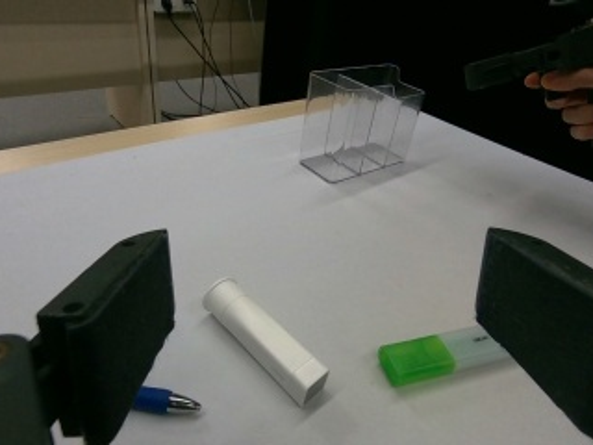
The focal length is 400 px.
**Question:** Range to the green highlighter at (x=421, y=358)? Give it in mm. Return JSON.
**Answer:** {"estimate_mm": 238}

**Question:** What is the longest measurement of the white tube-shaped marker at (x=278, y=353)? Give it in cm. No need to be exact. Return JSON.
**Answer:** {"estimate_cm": 9}

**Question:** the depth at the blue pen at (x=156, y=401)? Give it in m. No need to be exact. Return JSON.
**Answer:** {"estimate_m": 0.20}

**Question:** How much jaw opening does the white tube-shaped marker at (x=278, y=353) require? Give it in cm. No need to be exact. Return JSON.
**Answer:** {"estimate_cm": 2}

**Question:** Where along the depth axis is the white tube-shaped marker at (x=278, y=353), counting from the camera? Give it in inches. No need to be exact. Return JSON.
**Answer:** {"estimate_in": 9}

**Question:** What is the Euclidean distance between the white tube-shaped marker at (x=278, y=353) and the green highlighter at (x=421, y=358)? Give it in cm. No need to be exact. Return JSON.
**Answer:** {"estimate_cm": 9}

